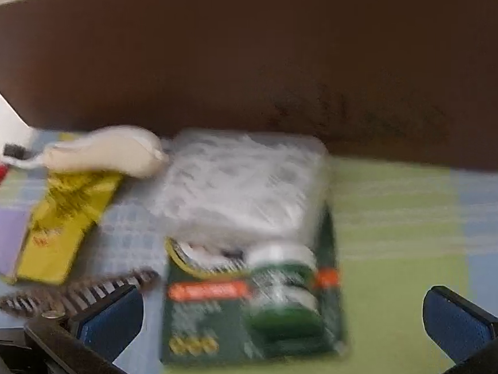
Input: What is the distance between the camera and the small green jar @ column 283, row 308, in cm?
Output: It's about 17.0 cm away.
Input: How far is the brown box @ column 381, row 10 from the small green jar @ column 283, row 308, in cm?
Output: My estimate is 12.2 cm.
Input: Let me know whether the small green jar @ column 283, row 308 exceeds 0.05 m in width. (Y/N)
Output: N
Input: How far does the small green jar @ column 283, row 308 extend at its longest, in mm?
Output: I'd guess 43 mm.
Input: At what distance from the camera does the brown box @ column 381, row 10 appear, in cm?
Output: About 14.3 cm from the camera.
